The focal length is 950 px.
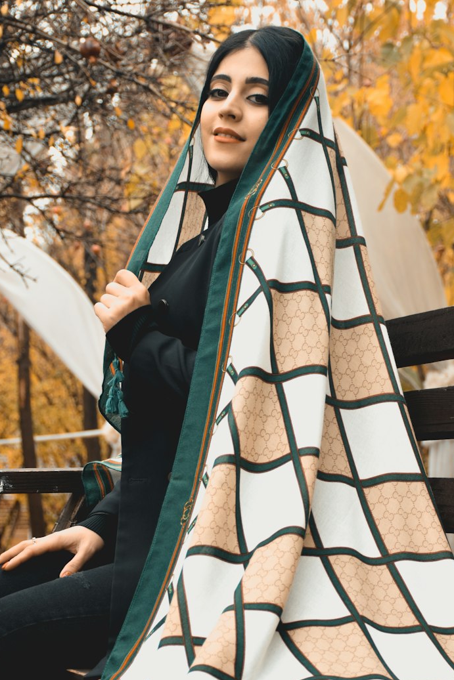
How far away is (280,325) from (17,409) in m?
12.8

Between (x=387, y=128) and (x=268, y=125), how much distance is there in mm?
2888

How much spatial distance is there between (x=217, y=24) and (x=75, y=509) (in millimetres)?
3088

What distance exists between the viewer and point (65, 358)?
27.8 feet

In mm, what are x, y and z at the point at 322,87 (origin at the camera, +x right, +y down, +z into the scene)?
(204, -535, 2042)

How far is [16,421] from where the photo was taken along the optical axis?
14084 mm

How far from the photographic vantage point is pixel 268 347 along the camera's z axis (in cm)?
172

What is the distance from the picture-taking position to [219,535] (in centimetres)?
153

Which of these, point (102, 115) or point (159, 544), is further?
point (102, 115)

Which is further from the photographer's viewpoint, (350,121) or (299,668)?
(350,121)

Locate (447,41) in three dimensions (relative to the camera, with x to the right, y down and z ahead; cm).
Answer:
(85, -114, 369)

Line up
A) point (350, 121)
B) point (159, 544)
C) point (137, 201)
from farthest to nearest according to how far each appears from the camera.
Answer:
point (137, 201) > point (350, 121) > point (159, 544)

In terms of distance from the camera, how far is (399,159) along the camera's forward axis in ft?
20.1

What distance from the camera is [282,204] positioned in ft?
6.17

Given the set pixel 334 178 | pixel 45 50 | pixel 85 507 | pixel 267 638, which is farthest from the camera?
pixel 45 50

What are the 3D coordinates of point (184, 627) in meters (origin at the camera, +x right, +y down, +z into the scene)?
(-0.07, 0.45, 1.44)

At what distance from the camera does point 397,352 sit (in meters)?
2.15

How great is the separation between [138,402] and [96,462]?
1.23 feet

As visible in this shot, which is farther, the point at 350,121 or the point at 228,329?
the point at 350,121

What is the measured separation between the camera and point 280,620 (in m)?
1.47

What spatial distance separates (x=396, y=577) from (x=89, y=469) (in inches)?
34.6

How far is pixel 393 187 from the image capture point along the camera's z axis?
4.61 meters

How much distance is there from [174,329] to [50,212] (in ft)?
11.7
